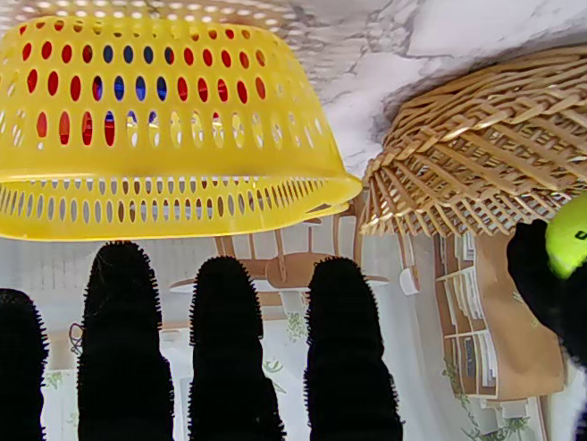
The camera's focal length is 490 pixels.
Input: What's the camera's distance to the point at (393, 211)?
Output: In camera coordinates, the point at (393, 211) has a depth of 0.280 meters.
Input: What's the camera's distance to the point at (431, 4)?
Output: In camera coordinates, the point at (431, 4) has a depth of 0.203 meters.
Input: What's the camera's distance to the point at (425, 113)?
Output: In camera coordinates, the point at (425, 113) has a depth of 0.277 meters.
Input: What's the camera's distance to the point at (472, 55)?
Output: In camera coordinates, the point at (472, 55) has a depth of 0.254 meters.
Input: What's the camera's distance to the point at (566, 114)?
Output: In camera coordinates, the point at (566, 114) has a depth of 0.234 meters.
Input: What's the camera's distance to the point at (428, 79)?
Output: In camera coordinates, the point at (428, 79) has a depth of 0.279 meters.
